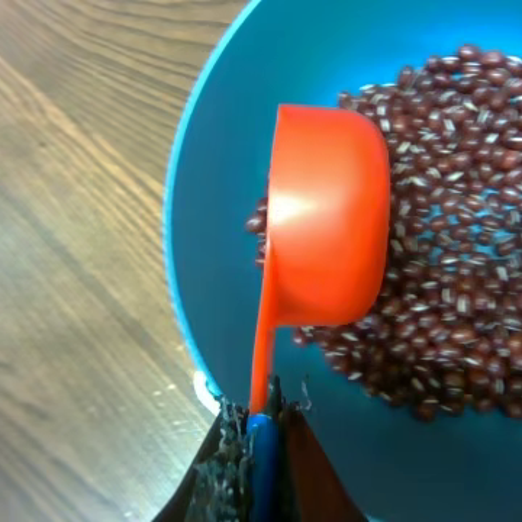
Along the approach direction, how far must the gripper still advance to reach the orange scoop seen at (328,174) in cm? A rough figure will do.
4 centimeters.
What move in the plane normal to the approach direction makes the tool tip face the orange scoop seen at (328,174) head-on in cm? A rough figure will do.
Right by 1 centimeter / up by 4 centimeters.
